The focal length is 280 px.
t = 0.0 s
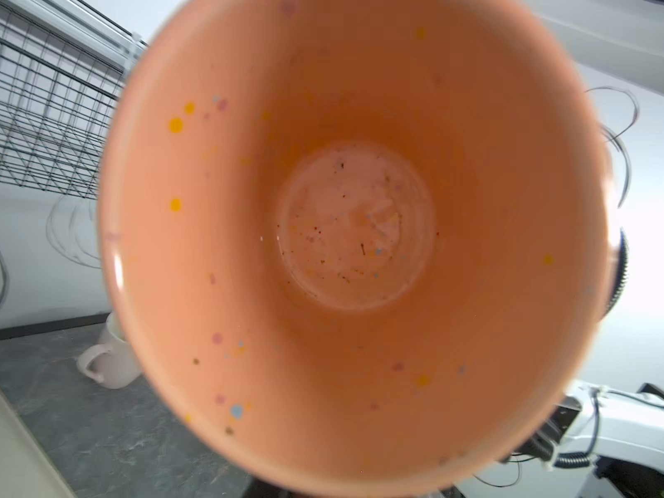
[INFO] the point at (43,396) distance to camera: 362 millimetres
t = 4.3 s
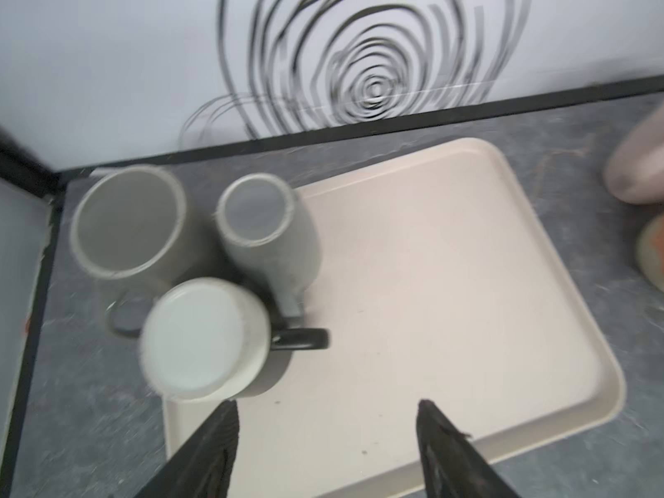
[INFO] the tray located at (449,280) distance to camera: 274 millimetres
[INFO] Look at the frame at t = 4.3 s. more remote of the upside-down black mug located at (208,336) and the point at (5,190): The point at (5,190)
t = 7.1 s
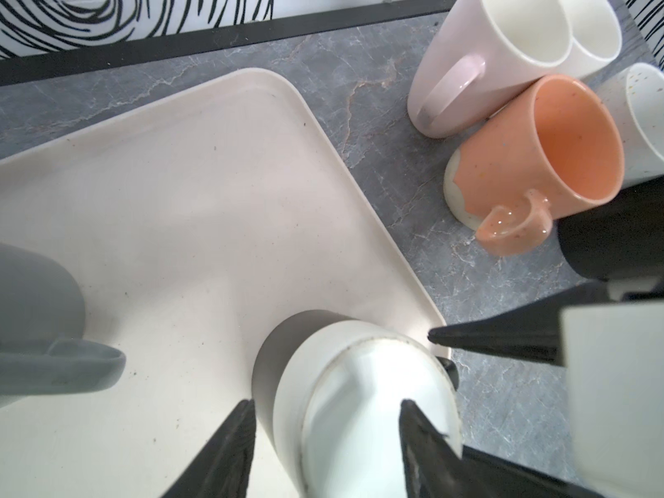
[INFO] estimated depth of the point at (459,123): 235 millimetres
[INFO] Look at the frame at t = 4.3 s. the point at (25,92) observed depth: 281 millimetres
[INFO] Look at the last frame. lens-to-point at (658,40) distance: 492 millimetres
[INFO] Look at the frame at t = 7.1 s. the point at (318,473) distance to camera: 90 millimetres
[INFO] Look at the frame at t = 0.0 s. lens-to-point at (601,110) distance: 623 millimetres
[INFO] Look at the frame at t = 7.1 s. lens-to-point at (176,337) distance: 174 millimetres
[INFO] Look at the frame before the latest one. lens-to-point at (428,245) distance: 285 millimetres
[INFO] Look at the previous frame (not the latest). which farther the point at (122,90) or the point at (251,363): The point at (122,90)
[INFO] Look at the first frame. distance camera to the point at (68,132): 359 millimetres
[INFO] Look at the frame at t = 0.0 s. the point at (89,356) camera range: 356 millimetres
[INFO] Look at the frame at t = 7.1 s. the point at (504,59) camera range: 179 millimetres
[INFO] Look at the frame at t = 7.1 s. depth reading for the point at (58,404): 150 millimetres
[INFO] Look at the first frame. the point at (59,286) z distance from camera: 454 millimetres
